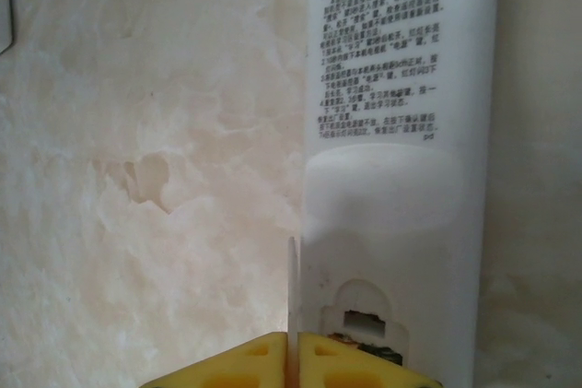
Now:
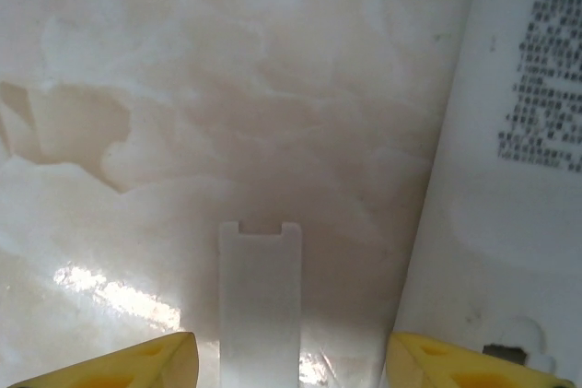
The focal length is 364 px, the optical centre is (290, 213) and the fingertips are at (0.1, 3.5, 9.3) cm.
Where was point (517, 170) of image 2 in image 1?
[335, 144]
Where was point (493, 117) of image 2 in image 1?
[314, 107]
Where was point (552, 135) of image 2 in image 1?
[356, 107]
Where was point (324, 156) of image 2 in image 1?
[258, 167]
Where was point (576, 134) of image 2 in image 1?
[375, 100]
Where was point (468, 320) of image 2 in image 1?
[321, 285]
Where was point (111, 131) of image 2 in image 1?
[162, 177]
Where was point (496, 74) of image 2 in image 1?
[312, 72]
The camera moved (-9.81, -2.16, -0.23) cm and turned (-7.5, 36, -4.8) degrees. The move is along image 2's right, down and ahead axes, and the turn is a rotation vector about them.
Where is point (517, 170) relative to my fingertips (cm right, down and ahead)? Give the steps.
Same point in image 1: (335, 144)
Lens distortion: small
Without the rotation = (335, 144) rotated by (7.5, -36, 4.8) degrees = (95, 73)
Parallax in x = 95 - 517 = -422 px
Pixels from centre = 95 - 290 = -195 px
Depth = (focal length * move right - pixels from centre * move ahead) / parallax = (364 * (-9.81) - (-195) * (-0.23)) / (-422) = (-3570.84 - 44.85) / (-422) = -3615.69 / (-422) = 8.6 cm
Right of the camera = (x - centre x) * depth / focal length = (517 - 290) * 8.6 / 364 = 5.4 cm
Down from the camera = (y - centre y) * depth / focal length = (170 - 213) * 8.6 / 364 = -1.0 cm
Offset = (right, down, depth) - fingertips = (5.4, -1.0, 8.6) - (0.1, 3.5, 9.3) = (5.3, -4.5, -0.7) cm
Would closing now pinch that exact spot? no
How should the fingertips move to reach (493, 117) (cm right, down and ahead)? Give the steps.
Same point in image 1: (314, 107)
Lens distortion: small
Without the rotation = (314, 107) rotated by (7.5, -36, 4.8) degrees = (69, 19)
Parallax in x = 69 - 493 = -424 px
Pixels from centre = 69 - 290 = -221 px
Depth = (focal length * move right - pixels from centre * move ahead) / parallax = (364 * (-9.81) - (-221) * (-0.23)) / (-424) = (-3570.84 - 50.83) / (-424) = -3621.67 / (-424) = 8.5 cm
Right of the camera = (x - centre x) * depth / focal length = (493 - 290) * 8.5 / 364 = 4.7 cm
Down from the camera = (y - centre y) * depth / focal length = (117 - 213) * 8.5 / 364 = -2.2 cm
Offset = (right, down, depth) - fingertips = (4.7, -2.2, 8.5) - (0.1, 3.5, 9.3) = (4.6, -5.7, -0.8) cm
Would closing now pinch that exact spot? no
